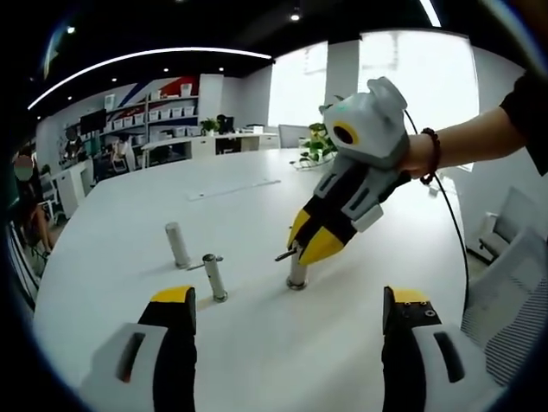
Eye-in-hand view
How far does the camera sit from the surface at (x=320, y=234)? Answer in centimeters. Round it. ~17 cm
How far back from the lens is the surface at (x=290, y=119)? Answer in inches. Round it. ~139 in
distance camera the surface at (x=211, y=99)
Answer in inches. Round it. ~176 in
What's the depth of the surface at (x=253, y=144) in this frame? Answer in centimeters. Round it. ~341 cm
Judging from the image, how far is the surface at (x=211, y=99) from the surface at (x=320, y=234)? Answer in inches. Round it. ~222 in
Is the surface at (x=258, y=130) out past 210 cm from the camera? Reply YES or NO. YES
